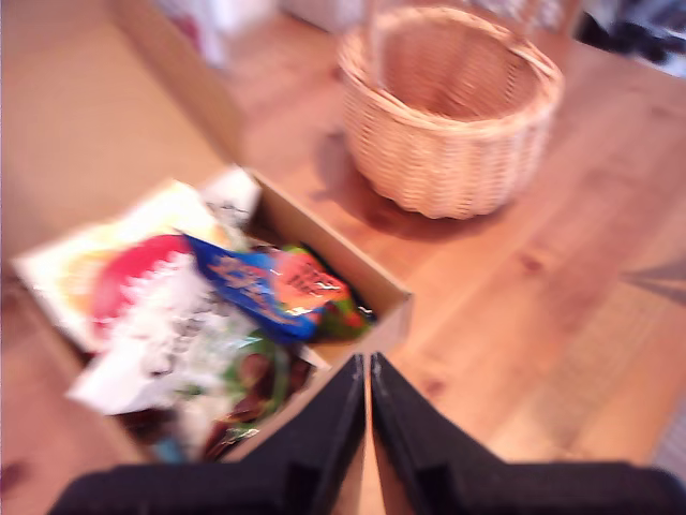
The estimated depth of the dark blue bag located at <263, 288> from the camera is 35.5 centimetres.
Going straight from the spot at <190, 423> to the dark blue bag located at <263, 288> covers 10.3 centimetres.
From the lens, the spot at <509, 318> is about 41.6 centimetres away.
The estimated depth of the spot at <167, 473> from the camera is 5.7 centimetres.
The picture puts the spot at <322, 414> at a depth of 9.6 centimetres.
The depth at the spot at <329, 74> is 69.0 centimetres.
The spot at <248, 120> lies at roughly 61.6 centimetres from the camera.
